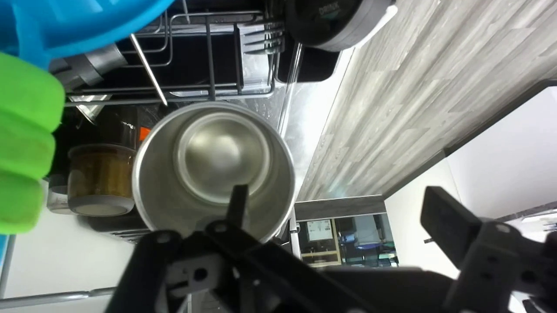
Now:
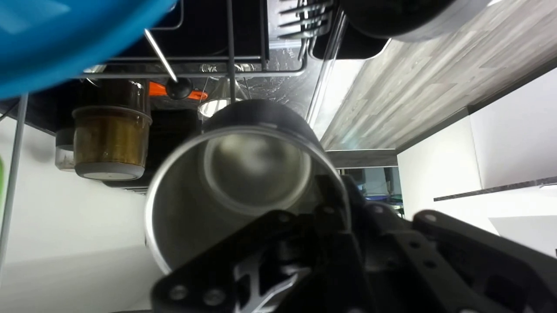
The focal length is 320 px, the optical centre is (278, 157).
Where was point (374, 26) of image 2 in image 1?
[311, 38]
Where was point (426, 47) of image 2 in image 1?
[396, 95]
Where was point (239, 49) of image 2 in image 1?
[218, 78]
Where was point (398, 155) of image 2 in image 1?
[385, 201]
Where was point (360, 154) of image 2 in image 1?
[348, 202]
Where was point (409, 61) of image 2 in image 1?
[383, 109]
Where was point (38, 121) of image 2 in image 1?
hidden
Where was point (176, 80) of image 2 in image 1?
[166, 104]
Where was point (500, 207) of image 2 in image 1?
hidden
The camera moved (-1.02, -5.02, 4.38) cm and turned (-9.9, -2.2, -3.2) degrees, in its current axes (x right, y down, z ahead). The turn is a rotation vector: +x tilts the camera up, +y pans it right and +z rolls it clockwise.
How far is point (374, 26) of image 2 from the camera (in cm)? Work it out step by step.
Same point in image 1: (311, 38)
Lens distortion: small
Corrected for the turn = (311, 38) rotated by (9.9, 2.2, 3.2) degrees = (336, -28)
Disparity in y = -28 - 26 = -54 px
Pixels from centre = -28 - 157 = -185 px
Depth = (focal length * move down - pixels from centre * move ahead) / disparity = (320 * (-5.02) - (-185) * 4.38) / (-54) = (-1606.4 - (-810.3)) / (-54) = -796.1 / (-54) = 14.7 cm
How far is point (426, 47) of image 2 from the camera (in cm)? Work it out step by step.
Same point in image 1: (396, 95)
Lens distortion: small
Corrected for the turn = (396, 95) rotated by (9.9, 2.2, 3.2) degrees = (422, 41)
Disparity in y = 41 - 47 = -6 px, too small to triangulate
Depth ~ 229.9 cm
